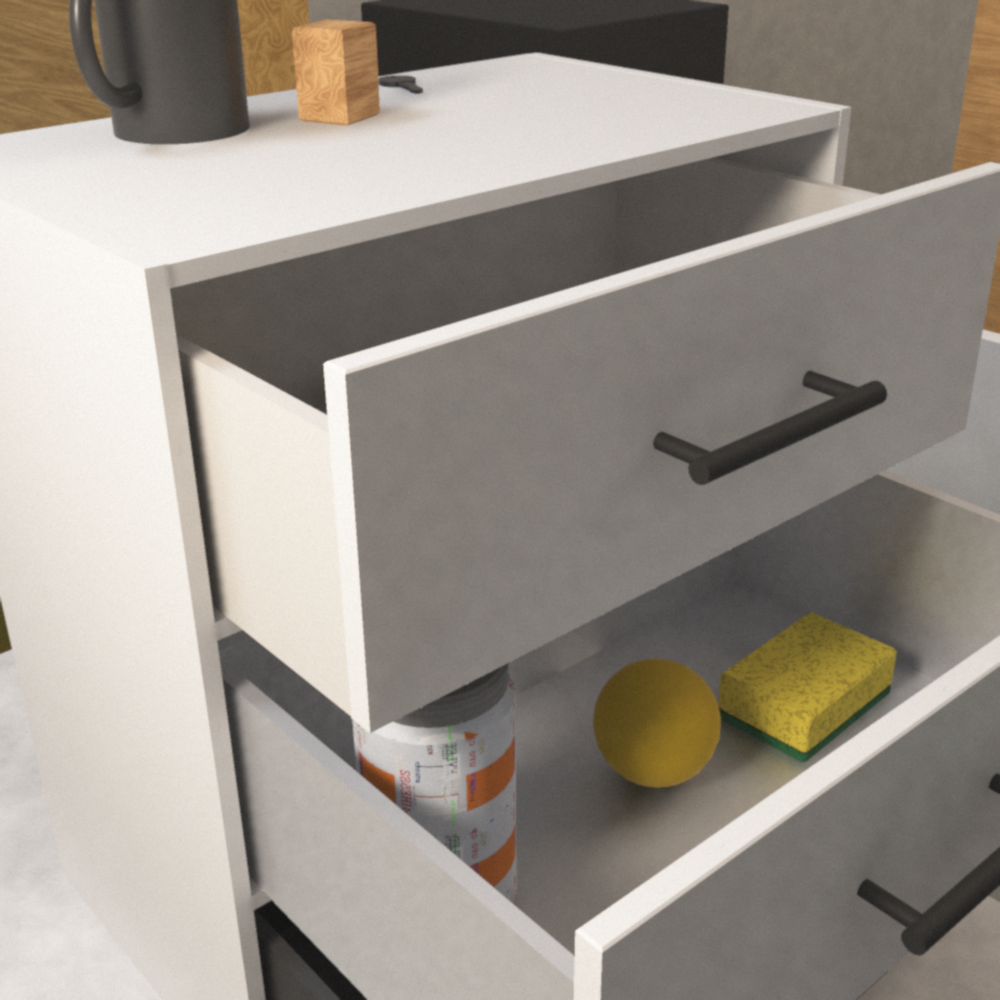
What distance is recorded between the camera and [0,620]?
272.3 cm

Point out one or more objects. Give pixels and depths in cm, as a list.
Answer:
- key (401, 83): 78.0 cm
- sponge (806, 685): 71.2 cm

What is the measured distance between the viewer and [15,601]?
0.745 meters

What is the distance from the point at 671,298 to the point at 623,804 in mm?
291

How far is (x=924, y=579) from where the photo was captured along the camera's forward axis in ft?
2.461

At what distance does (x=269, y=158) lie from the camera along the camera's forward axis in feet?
2.044

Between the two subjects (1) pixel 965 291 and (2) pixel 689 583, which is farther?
(2) pixel 689 583

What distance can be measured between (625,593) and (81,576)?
0.273 m

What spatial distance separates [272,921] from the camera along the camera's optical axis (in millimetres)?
796

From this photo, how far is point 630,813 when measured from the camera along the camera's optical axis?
668 mm

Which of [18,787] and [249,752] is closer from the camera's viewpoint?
[249,752]

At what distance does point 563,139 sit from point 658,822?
1.151ft

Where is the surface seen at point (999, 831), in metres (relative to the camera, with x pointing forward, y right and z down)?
(0.609, 0.236, 0.156)

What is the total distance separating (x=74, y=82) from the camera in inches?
80.43

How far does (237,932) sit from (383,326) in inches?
13.41

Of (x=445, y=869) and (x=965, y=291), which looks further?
(x=965, y=291)

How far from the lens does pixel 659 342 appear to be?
0.510 m

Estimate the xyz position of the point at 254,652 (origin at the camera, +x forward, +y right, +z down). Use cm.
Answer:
(61.3, -11.7, 7.2)
